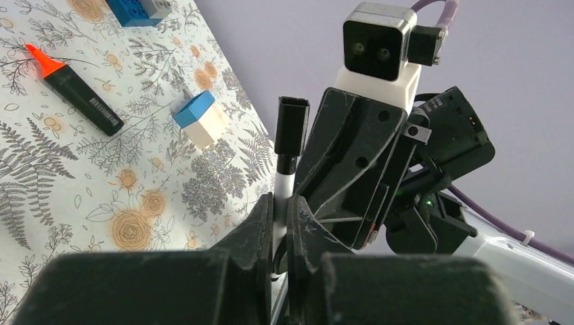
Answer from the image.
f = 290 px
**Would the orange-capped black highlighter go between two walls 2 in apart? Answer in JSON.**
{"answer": true}

